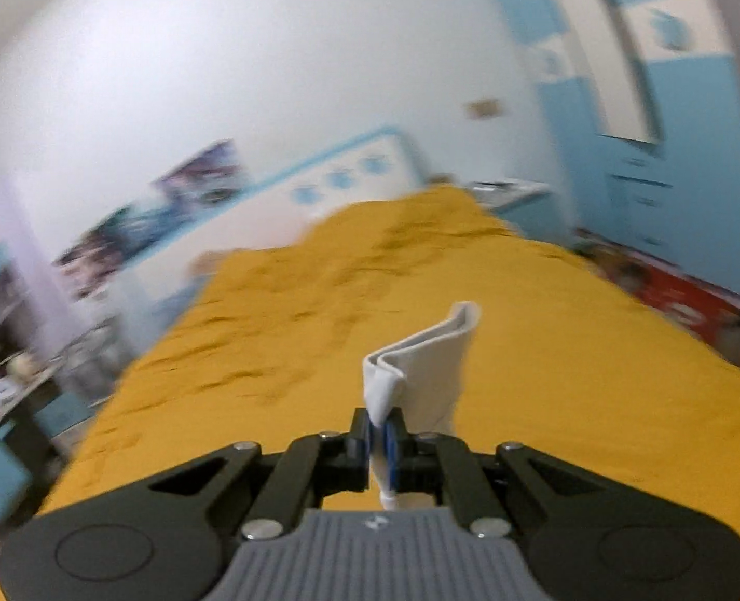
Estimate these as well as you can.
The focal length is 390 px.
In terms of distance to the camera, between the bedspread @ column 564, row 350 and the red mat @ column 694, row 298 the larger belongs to the red mat.
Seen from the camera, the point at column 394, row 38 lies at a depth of 150.2 centimetres.
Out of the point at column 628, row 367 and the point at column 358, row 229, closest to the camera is the point at column 628, row 367.
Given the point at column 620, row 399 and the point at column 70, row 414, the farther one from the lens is the point at column 70, row 414.
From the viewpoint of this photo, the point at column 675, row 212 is 116.6 centimetres away.
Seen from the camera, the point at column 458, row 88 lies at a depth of 160.8 centimetres.
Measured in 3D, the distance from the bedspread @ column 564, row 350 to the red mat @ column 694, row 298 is 120.3 centimetres.
